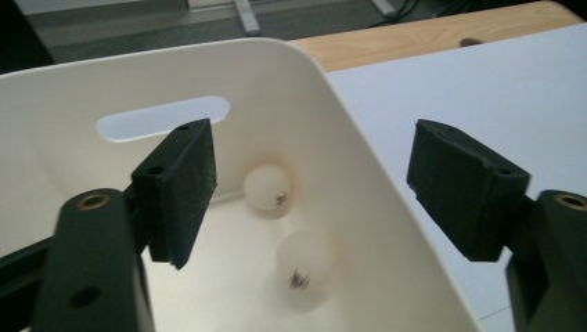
How far should the jaws open to grab the table tennis ball near (266, 187)? (in centimetres) A rough figure will do. Answer in JSON. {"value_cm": 4}
What's the distance to the table tennis ball near (266, 187) from the camera position? (in centimetres) A rough figure will do. Answer in JSON. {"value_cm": 28}
